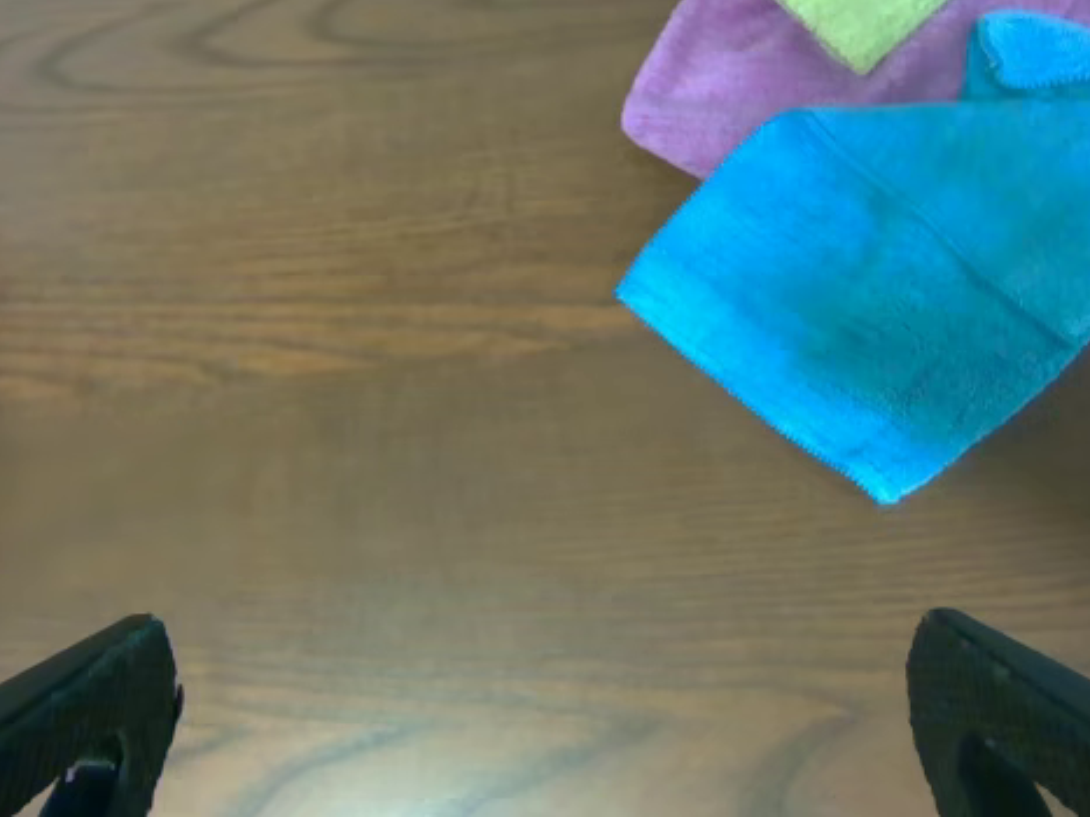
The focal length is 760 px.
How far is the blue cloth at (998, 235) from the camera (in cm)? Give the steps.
Actual size ≈ 13.9 cm
Endpoints: (885, 108), (1088, 337)
Size in the image = √((1088 - 885)² + (337 - 108)²) = 306 px
Distance from the camera = focal length · actual size / size in the image = 760 · 13.9 / 306 = 34.5 cm
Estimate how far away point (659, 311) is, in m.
0.383
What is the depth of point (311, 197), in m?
0.448
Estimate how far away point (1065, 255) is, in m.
0.332
